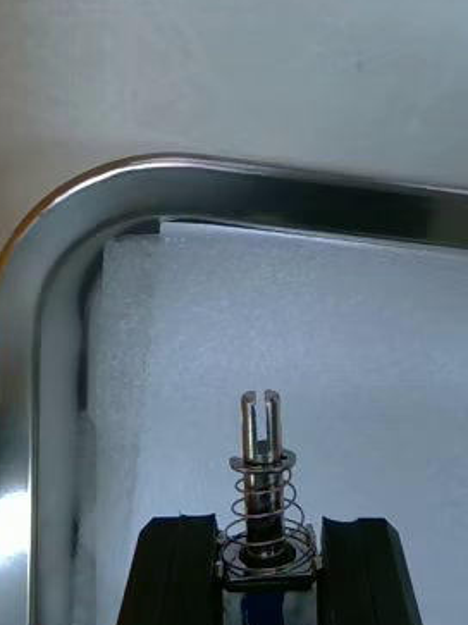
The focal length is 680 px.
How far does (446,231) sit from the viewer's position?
12.9cm

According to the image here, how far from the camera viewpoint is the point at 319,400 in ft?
0.571

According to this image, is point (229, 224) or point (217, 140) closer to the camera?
point (229, 224)

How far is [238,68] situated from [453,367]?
91 mm

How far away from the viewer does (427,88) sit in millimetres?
148

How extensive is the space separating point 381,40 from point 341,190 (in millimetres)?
44

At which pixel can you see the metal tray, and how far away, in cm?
(339, 205), 12.7 cm

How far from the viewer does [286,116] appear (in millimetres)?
151

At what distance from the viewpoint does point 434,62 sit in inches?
5.75

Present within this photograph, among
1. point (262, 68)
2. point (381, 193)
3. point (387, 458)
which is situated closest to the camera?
point (381, 193)

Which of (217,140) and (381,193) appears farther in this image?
(217,140)

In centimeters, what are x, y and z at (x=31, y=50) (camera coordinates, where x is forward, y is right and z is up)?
(14.7, -4.5, 5.8)

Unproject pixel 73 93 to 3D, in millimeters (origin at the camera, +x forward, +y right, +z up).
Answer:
(150, -37, 49)

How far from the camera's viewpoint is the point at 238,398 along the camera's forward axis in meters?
0.174

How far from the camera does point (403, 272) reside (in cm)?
16.1

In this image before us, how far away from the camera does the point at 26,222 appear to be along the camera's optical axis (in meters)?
0.131

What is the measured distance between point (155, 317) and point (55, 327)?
0.028 m

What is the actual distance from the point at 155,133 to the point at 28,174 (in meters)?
0.031
